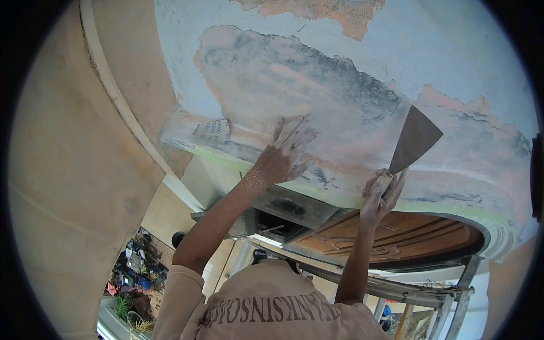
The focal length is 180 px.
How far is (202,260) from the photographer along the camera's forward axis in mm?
282

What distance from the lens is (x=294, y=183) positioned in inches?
15.49

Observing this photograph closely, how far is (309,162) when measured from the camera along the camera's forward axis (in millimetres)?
353

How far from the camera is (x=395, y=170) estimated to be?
0.247 meters

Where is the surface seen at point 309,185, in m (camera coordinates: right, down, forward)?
(0.086, 0.035, 0.392)

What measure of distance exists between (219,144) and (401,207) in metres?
0.455

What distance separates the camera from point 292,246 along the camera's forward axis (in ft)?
7.812

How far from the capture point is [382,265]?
77.64 inches

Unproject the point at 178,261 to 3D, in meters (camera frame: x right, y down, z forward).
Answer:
(-0.172, 0.163, 0.252)

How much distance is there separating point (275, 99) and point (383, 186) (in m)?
0.263

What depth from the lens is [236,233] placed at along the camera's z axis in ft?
8.321

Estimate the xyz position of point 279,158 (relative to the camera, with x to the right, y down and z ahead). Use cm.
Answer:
(1.6, -2.2, 34.6)

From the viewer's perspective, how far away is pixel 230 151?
411 mm

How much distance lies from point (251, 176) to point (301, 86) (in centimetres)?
20.3

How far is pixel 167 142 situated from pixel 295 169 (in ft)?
1.173

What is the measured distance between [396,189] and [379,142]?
114mm

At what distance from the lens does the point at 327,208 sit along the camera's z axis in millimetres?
695
